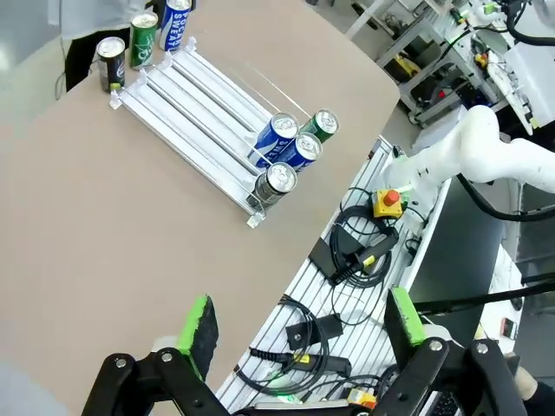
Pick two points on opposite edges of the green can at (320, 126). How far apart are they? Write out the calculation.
True size: about 4.9 cm
Edges: (311, 117), (330, 136)
Size in the image = sqrt((330 - 311)^2 + (136 - 117)^2) = 27 px
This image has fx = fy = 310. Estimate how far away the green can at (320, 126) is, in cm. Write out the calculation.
Depth = focal length * true size / size in the image = 310 * 4.9 / 27 = 56.3 cm
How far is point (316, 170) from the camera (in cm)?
69.7
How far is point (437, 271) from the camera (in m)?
0.885
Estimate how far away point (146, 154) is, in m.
0.549
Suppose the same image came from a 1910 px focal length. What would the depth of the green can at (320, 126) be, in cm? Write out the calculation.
Depth = focal length * true size / size in the image = 1910 * 4.9 / 27 = 346.6 cm
